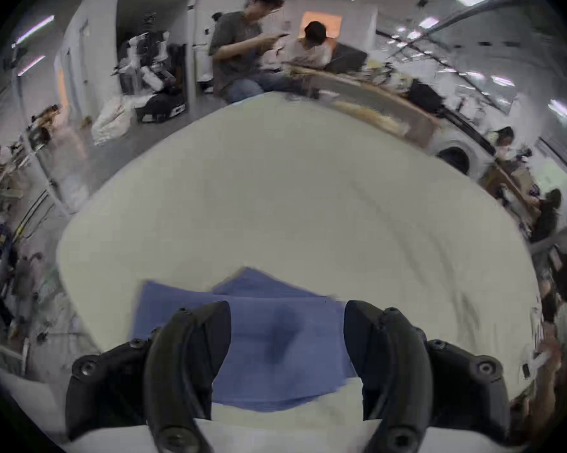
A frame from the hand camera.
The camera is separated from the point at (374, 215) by thirty-four centimetres.
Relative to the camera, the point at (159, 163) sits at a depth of thirty-seven centimetres.
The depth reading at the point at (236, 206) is thirty-one centimetres.
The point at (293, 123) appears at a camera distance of fifty-nine centimetres.
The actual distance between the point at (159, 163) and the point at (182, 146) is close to eight centimetres.
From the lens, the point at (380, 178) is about forty-three centimetres away.
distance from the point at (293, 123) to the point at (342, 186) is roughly thirty-seven centimetres
